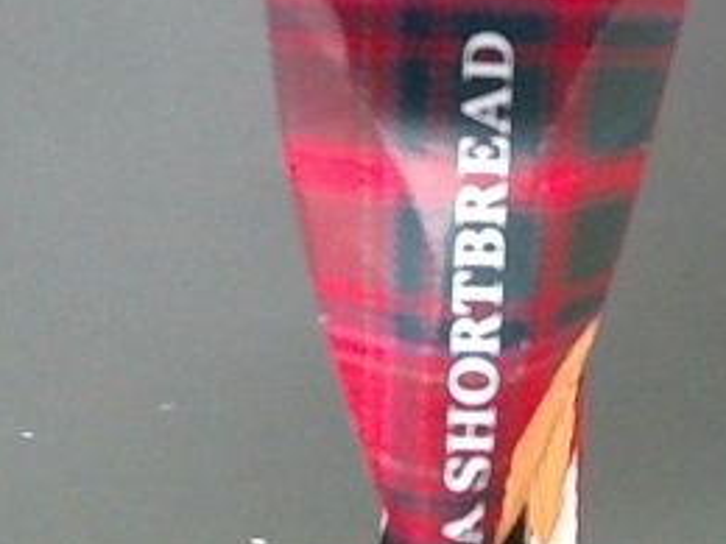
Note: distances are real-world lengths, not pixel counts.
* **straight-line distance point column 196, row 230 to point column 205, row 453:** 0.14 meters
* **straight-line distance point column 545, row 297 to point column 515, row 188:** 0.01 meters
* **straight-line distance point column 205, row 403 to point column 344, row 252:** 0.55 meters
